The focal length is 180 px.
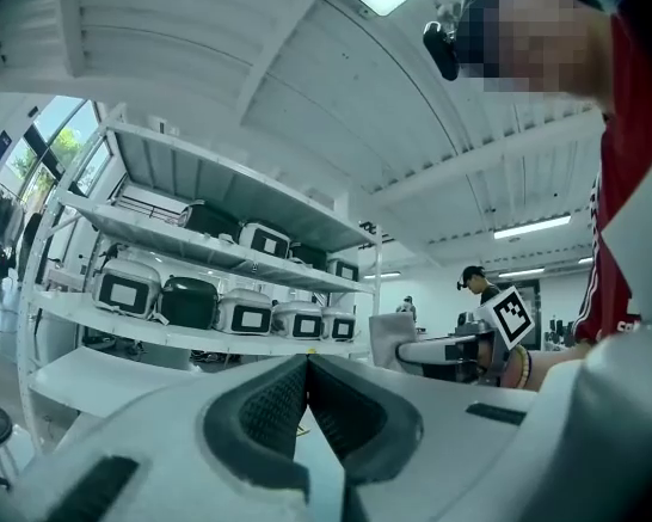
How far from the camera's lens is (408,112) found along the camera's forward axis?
52.61 inches

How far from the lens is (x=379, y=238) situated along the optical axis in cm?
153.3

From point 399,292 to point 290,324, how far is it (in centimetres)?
447.6

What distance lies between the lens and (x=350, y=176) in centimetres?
227.1

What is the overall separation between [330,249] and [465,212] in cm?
236.3

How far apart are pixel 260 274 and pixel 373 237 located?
0.946m

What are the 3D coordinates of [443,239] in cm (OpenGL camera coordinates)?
(246.1, 45.2, -347.5)

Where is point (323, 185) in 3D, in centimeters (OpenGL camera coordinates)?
(-2.4, 89.6, -205.7)

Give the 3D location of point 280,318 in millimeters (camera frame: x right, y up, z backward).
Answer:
(-288, -367, -1085)

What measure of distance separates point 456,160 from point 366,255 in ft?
11.900

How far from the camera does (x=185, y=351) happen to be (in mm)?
2024

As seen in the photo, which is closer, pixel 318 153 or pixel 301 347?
pixel 301 347

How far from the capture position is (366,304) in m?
4.762

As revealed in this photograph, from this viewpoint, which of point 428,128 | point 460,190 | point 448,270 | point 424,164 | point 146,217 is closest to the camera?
point 146,217

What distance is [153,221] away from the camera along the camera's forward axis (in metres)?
0.524

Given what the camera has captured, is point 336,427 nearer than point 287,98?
Yes

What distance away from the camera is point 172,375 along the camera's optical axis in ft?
2.532

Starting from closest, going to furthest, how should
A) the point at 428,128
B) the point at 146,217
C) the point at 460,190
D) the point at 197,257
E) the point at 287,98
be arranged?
the point at 146,217
the point at 197,257
the point at 287,98
the point at 428,128
the point at 460,190

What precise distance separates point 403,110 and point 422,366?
1.965 metres

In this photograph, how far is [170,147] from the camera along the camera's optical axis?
0.598m

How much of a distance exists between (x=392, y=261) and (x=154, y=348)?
16.557 feet

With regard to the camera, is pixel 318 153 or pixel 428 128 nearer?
pixel 428 128

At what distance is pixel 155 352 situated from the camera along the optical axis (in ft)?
5.360
